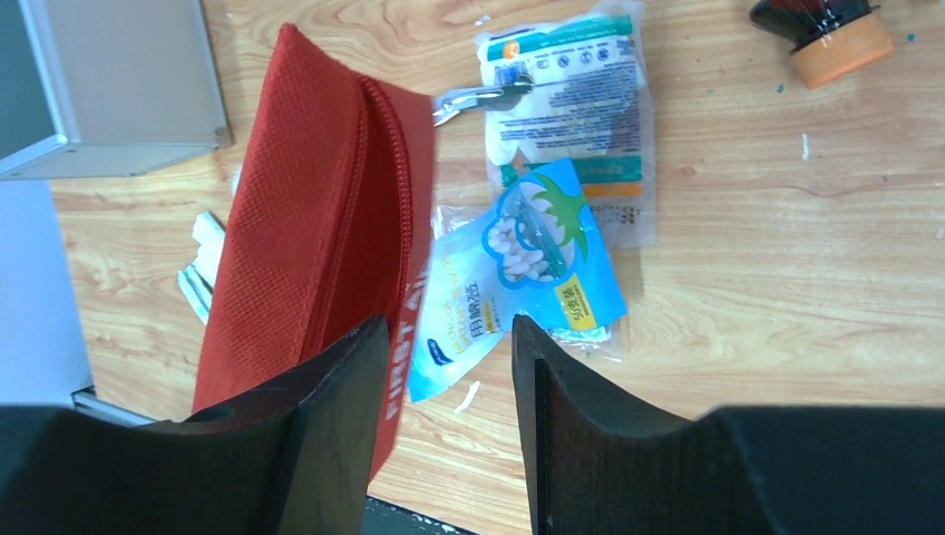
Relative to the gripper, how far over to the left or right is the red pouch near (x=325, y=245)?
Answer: Left: 3.4 cm.
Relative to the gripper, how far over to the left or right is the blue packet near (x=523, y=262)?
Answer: Right: 3.5 cm.
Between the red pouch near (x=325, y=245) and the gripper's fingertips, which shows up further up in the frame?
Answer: The red pouch near (x=325, y=245).
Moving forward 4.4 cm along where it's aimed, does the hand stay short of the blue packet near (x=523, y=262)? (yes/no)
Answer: Yes.
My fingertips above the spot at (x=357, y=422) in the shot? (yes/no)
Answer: Yes.
